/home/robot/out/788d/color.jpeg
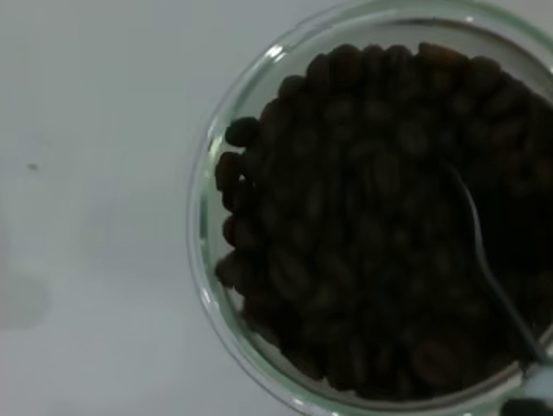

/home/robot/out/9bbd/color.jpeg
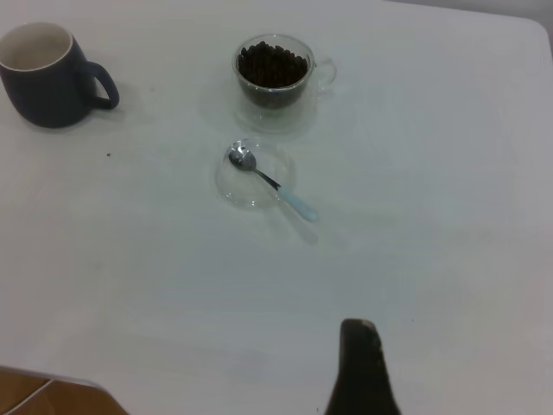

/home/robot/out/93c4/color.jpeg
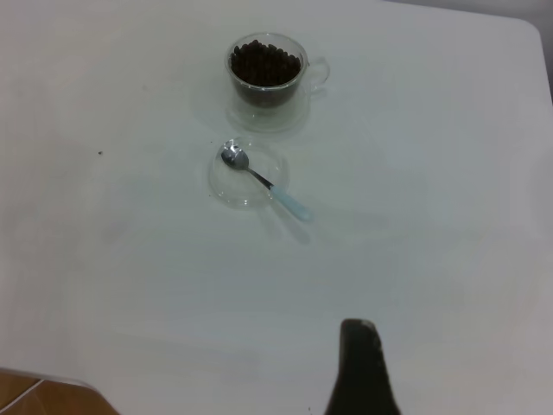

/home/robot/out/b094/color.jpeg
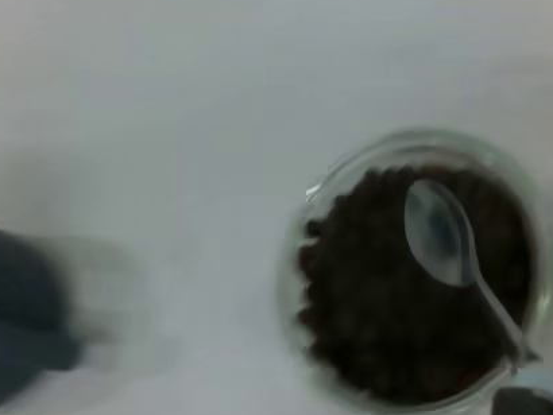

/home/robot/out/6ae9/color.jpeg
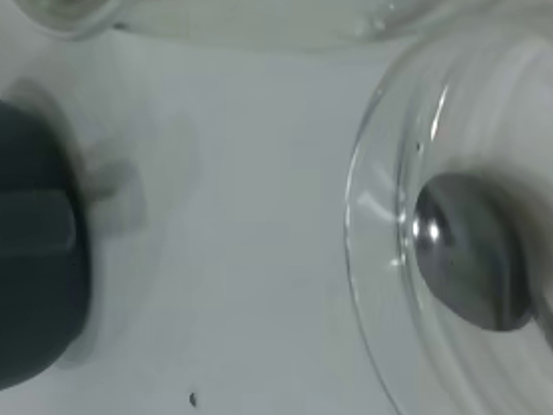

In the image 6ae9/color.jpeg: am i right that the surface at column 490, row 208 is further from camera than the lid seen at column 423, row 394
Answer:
no
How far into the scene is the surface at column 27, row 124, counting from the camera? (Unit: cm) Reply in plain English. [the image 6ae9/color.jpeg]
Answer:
About 35.3 cm from the camera.
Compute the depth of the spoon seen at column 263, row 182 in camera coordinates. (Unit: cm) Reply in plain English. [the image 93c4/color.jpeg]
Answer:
Maybe 55.4 cm.
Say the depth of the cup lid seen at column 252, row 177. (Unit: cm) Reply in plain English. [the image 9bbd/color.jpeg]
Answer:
It's 56.0 cm away.
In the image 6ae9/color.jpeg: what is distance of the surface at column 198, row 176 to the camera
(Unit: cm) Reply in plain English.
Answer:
29.4 cm.
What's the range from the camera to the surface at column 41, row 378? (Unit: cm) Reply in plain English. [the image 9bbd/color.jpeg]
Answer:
About 45.6 cm from the camera.
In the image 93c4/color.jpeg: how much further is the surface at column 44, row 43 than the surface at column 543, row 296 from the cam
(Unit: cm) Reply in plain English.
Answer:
It's 14.9 cm farther away.
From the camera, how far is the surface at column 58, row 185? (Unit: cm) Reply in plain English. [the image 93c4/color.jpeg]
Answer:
54.3 cm.
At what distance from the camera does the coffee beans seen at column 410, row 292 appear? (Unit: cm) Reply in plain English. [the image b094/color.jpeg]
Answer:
That's 24.8 cm.
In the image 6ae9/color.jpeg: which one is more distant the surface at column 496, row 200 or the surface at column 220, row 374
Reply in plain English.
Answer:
The surface at column 220, row 374, it's more distant.
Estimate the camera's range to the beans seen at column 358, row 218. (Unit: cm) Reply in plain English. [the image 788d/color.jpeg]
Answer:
Its depth is about 20.0 cm.
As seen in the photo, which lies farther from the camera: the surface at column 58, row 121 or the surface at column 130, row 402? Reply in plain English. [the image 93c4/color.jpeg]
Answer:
The surface at column 58, row 121 is more distant.
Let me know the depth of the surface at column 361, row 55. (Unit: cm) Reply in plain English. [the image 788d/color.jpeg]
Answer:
It's roughly 21.3 cm from the lens.
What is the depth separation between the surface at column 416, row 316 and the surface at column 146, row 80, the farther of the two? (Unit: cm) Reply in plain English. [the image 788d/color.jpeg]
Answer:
By about 10.9 cm.
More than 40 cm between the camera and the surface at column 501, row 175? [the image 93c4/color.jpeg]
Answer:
yes
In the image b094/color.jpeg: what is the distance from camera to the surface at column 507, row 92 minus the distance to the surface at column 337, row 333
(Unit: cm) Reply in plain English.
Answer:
By about 6.5 cm.
